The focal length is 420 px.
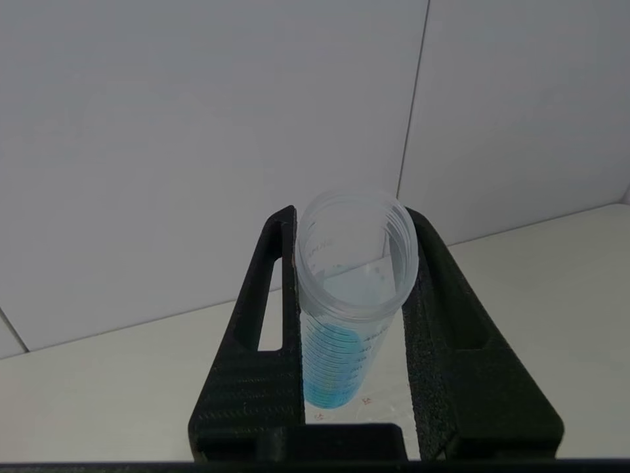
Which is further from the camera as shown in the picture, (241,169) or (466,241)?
(466,241)

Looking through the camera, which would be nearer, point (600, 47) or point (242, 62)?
point (242, 62)

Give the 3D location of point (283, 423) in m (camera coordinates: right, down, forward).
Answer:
(-0.005, 0.029, 0.067)

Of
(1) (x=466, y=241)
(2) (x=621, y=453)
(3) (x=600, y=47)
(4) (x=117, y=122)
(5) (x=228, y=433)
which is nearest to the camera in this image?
(5) (x=228, y=433)

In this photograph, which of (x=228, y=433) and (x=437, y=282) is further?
(x=437, y=282)

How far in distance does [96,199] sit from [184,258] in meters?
0.102

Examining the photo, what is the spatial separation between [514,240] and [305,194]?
31.7cm

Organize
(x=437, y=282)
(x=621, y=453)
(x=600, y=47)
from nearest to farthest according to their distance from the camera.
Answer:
(x=437, y=282)
(x=621, y=453)
(x=600, y=47)

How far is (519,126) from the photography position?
0.468 metres

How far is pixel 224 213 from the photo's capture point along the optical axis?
0.403 m

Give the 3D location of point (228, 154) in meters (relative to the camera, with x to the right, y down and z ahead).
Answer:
(-0.075, -0.072, 0.368)

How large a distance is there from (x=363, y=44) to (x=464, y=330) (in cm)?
32.0

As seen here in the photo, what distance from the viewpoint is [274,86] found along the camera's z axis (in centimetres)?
34.5

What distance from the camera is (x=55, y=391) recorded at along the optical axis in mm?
393

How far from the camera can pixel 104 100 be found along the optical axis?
0.306m

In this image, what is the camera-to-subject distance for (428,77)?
1.280ft

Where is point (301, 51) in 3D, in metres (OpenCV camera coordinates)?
(-0.011, -0.147, 0.335)

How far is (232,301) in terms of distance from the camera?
480 mm

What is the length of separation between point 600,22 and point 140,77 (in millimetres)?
439

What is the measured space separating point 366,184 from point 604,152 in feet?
1.138

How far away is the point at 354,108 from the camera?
384 mm

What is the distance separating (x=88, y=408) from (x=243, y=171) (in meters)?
0.257

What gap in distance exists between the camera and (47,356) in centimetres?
42.0
